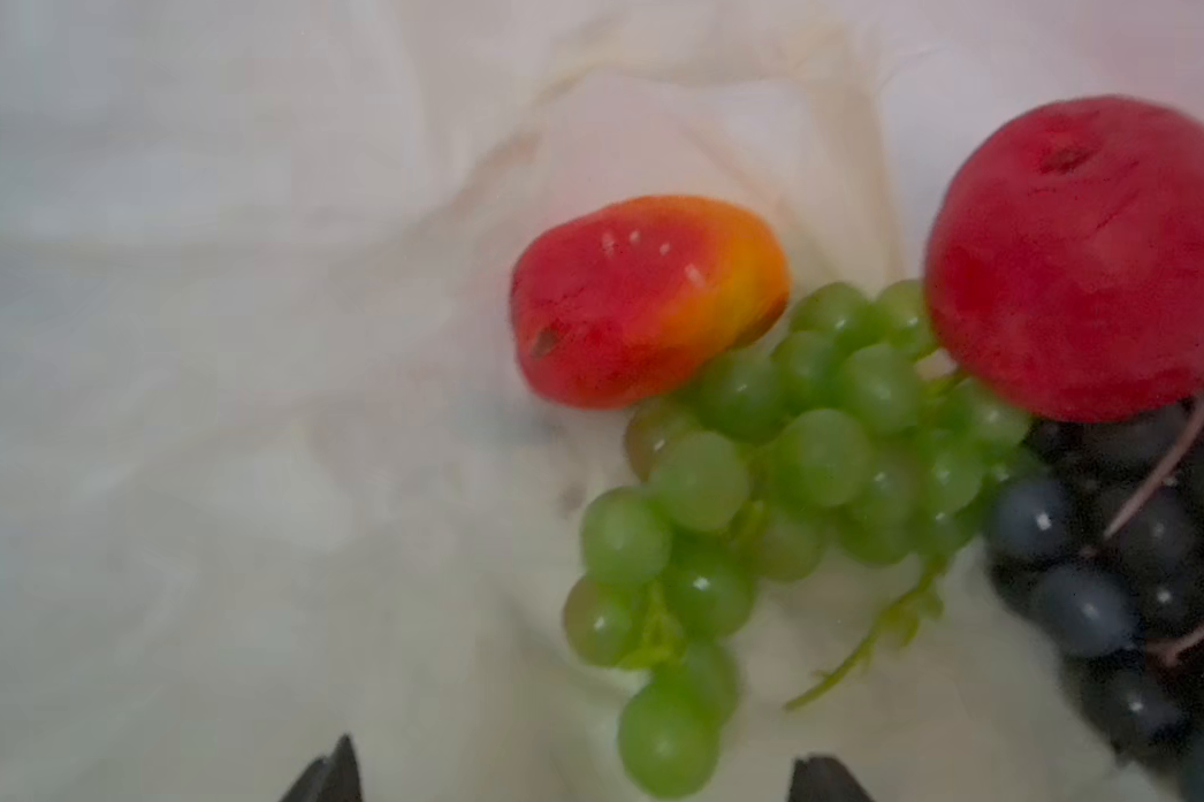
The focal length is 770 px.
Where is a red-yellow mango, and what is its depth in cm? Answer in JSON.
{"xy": [642, 297], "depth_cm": 16.6}
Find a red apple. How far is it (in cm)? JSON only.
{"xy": [1097, 258], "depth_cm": 14.1}
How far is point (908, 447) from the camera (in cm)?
17.2
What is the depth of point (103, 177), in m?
0.20
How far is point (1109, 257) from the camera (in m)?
0.14
